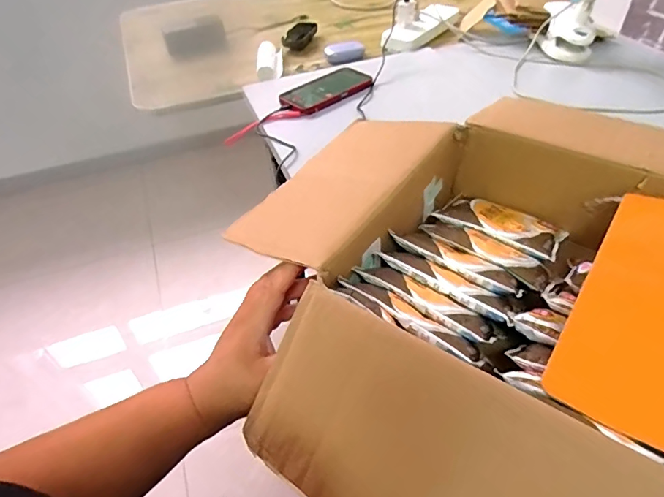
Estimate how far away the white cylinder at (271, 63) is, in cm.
91.8
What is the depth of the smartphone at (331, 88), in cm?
81.3
